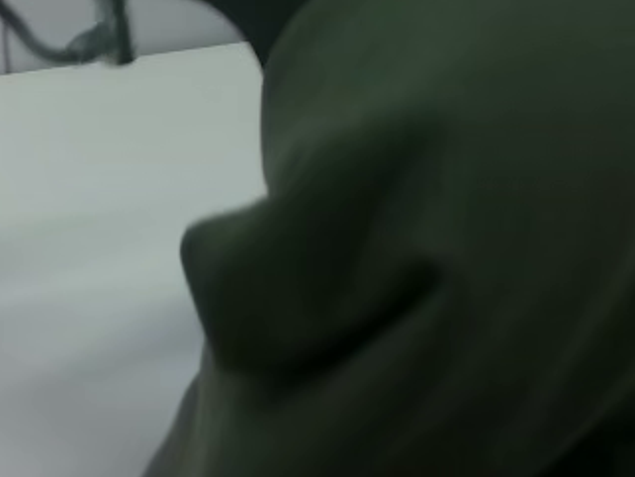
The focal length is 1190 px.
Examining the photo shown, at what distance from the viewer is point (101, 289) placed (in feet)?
1.620

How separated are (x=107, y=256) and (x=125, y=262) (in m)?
0.011

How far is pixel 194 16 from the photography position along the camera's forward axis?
855mm

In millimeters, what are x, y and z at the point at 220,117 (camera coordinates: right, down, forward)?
(-57, -71, 704)

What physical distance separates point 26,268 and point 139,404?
4.95 inches

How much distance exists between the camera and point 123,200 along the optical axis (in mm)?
584

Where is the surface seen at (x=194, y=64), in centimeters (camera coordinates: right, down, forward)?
(-8.4, -12.0, 81.6)

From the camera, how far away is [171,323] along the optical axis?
46.6cm

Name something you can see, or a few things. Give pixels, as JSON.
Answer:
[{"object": "draped shirt", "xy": [541, 200]}]

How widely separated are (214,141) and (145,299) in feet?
0.651

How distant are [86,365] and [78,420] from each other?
0.037 meters

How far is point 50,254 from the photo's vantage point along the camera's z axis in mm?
525

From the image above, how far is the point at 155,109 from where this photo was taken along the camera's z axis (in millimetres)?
721

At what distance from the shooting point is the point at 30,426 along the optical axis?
40.0 centimetres

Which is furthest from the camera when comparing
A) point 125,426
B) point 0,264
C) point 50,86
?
point 50,86

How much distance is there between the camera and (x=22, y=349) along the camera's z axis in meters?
0.448

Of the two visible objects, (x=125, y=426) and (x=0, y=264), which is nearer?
(x=125, y=426)
